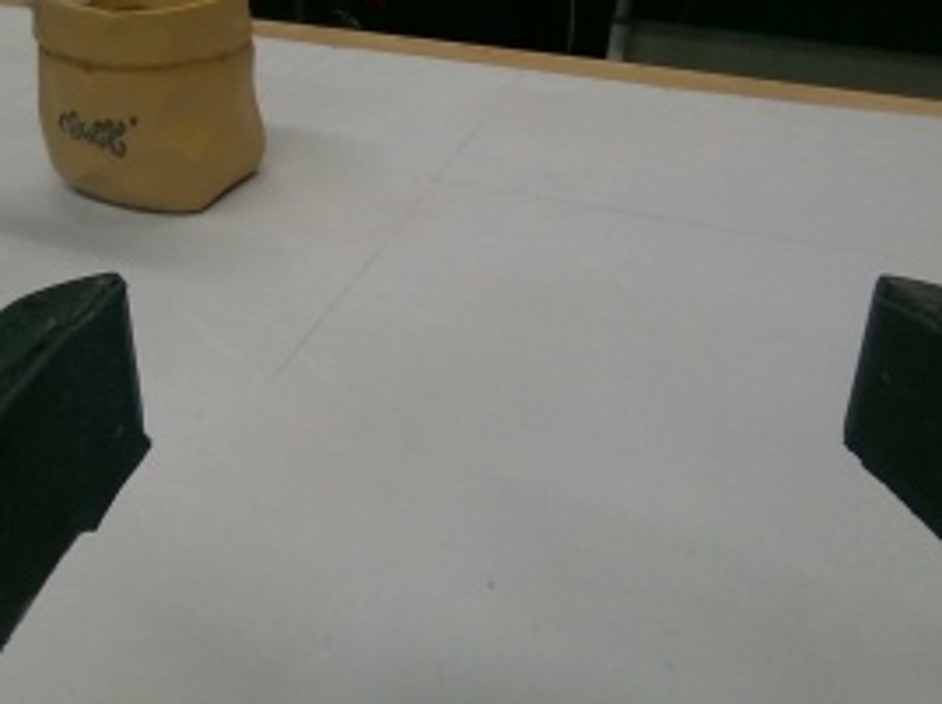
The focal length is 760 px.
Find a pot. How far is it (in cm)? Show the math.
Location: (148, 89)
Edges: (38, 97), (255, 80)
Size in pixels = √((255 - 38)² + (97 - 80)²) = 218 px
Real size ≈ 8.0 cm
Distance from the camera = focal length · real size / size in pixels = 760 · 8.0 / 218 = 27.9 cm
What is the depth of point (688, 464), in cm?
19.0
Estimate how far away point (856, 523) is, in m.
0.175
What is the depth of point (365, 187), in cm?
31.3
